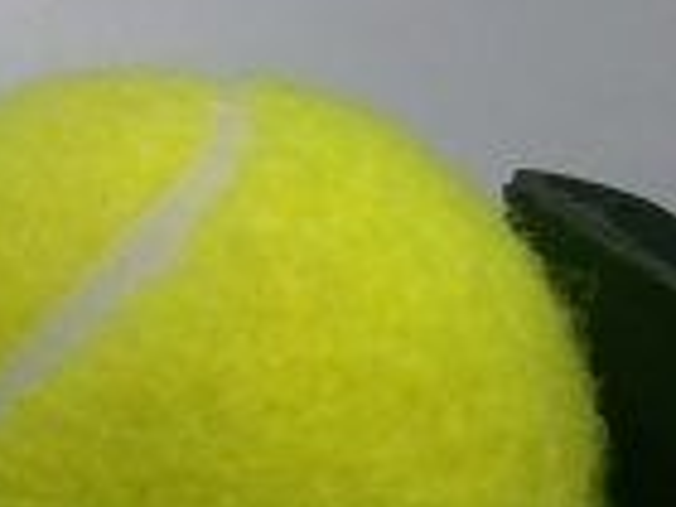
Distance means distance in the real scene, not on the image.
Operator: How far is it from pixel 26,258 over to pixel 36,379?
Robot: About 0.9 cm apart.
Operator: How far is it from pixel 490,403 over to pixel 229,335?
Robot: About 2.1 cm apart.
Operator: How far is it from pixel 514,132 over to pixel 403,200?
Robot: About 35.1 cm apart.
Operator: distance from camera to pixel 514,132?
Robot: Looks like 42.8 cm.
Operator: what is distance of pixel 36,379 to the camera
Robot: About 6.8 cm.
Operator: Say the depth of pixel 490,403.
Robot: Close to 8.0 cm.
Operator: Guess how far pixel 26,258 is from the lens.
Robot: Around 7.2 cm.
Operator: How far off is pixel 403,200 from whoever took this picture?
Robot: The depth is 8.5 cm.
